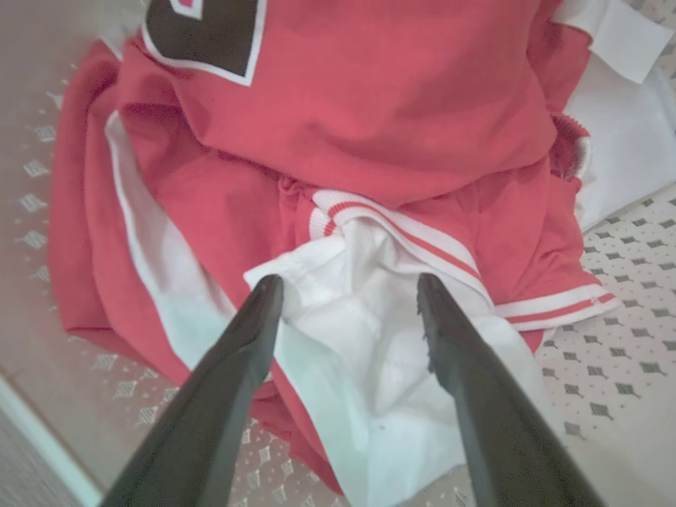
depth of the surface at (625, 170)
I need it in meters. Roughly 0.180 m
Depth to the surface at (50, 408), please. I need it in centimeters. Roughly 10.7 cm
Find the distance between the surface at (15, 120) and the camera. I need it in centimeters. Roughly 10.9 cm
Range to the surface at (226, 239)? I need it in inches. Roughly 4.6 in
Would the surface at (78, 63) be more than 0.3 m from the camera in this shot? No
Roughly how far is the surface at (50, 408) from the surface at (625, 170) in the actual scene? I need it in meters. Roughly 0.277 m
